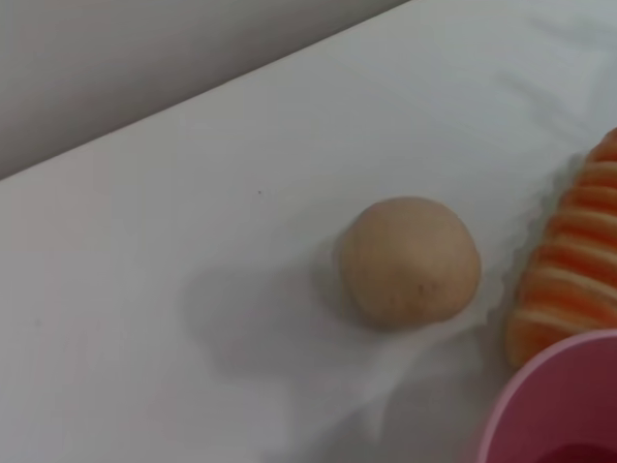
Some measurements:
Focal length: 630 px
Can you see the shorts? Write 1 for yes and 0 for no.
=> 0
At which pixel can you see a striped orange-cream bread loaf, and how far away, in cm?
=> [583, 245], 27.5 centimeters
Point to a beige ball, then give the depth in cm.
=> [408, 260], 26.8 centimeters
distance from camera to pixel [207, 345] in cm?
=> 28.9 centimeters
